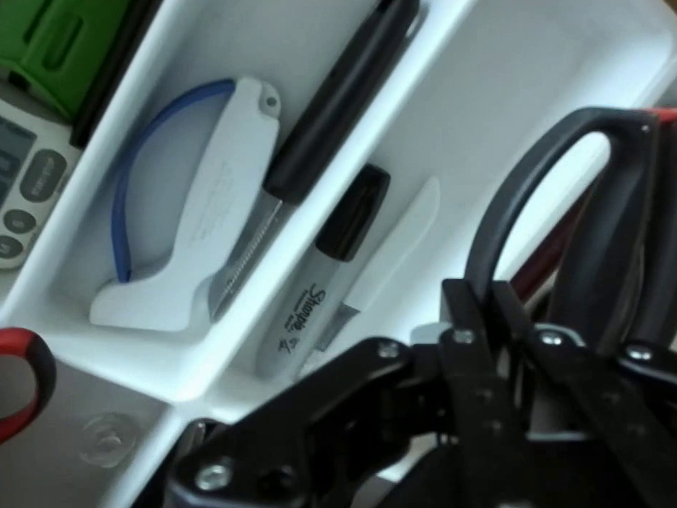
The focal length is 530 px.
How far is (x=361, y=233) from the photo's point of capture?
27.0 centimetres

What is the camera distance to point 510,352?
0.130m

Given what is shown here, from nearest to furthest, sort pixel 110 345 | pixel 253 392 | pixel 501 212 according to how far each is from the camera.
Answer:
1. pixel 501 212
2. pixel 110 345
3. pixel 253 392

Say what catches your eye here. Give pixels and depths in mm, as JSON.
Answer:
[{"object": "scissors", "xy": [601, 262], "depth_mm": 162}]

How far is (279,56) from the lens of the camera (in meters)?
0.239

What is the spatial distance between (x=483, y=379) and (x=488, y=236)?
2.65 inches

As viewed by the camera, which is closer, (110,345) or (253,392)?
(110,345)

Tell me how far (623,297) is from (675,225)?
0.026 m

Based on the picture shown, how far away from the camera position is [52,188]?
245 millimetres

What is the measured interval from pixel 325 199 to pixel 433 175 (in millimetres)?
64

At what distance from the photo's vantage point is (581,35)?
249mm

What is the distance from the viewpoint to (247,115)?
24.0cm

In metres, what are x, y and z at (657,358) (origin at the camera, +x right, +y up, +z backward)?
(0.070, -0.023, -0.112)

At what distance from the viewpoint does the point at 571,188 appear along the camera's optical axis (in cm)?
24.4

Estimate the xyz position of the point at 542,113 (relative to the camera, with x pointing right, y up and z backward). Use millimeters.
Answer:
(104, 72, -265)

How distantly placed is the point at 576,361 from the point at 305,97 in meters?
0.180

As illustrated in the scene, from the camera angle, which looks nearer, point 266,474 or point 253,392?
point 266,474

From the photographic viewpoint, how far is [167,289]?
0.881 feet
